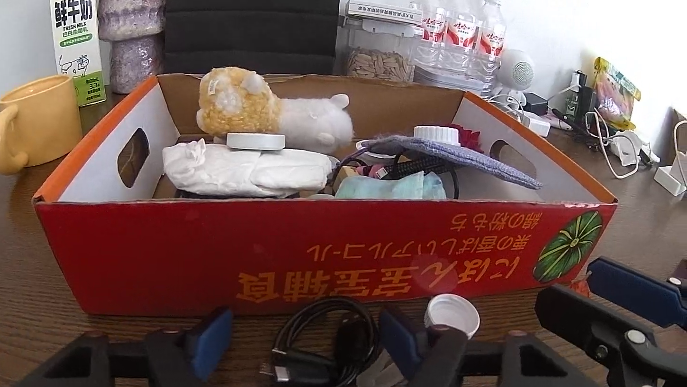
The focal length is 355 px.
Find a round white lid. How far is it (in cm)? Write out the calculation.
Pixel: (256, 141)
Edge pixels: (225, 140), (285, 143)
Apparent size = sqrt((285 - 225)**2 + (143 - 140)**2) = 60 px
True size ~ 4.0 cm
Depth = focal length * true size / apparent size = 355 * 4.0 / 60 = 23.7 cm
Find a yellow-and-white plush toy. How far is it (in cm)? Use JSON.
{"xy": [261, 110], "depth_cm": 24.0}
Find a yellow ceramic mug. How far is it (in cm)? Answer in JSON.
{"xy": [31, 125], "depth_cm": 26.1}
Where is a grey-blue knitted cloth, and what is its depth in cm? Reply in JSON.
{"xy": [450, 156], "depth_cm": 17.7}
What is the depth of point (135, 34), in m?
0.424
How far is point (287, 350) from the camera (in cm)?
13.8
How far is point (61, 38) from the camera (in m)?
0.361
